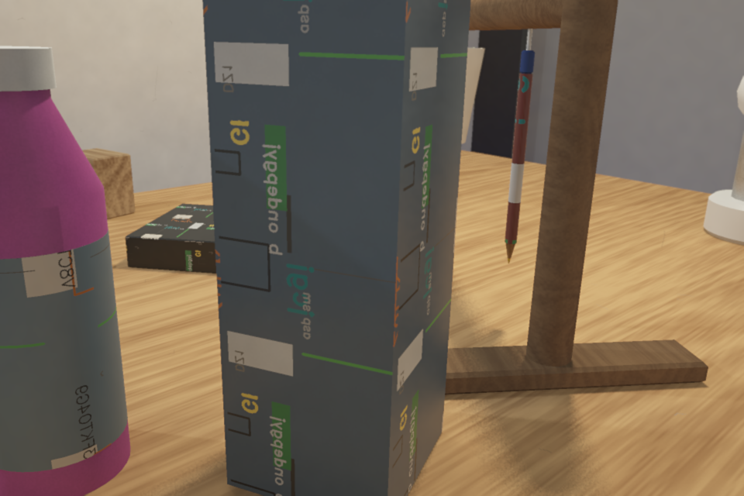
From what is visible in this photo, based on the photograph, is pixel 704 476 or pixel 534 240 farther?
pixel 534 240

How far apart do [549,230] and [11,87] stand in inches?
8.97

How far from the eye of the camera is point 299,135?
0.20m

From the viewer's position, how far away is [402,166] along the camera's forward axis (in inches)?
7.57

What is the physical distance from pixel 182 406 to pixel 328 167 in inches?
6.47

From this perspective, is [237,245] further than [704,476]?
No

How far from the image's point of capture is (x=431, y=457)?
27.4 centimetres

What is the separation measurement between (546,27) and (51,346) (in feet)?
0.87

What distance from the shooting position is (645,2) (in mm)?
2626

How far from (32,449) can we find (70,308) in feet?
0.18

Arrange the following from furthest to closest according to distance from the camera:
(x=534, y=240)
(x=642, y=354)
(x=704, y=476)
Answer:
(x=534, y=240) → (x=642, y=354) → (x=704, y=476)

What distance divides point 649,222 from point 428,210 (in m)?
0.49

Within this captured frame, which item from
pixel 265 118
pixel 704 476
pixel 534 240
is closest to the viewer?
pixel 265 118

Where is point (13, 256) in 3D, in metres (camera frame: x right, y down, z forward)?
(-0.116, 0.003, 0.212)

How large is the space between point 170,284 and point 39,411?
0.23 metres

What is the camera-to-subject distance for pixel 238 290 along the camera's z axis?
225 millimetres

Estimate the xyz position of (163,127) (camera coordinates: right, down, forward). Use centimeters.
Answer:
(-28.8, -16.7, 90.7)

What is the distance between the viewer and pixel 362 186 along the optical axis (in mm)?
197

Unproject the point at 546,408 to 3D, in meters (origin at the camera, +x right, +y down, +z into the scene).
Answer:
(0.084, 0.076, 0.313)

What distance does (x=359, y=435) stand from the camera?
0.22 m

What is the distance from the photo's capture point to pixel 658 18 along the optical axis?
259.8cm

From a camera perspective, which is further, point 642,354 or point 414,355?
point 642,354

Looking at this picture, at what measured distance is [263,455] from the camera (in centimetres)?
24.2
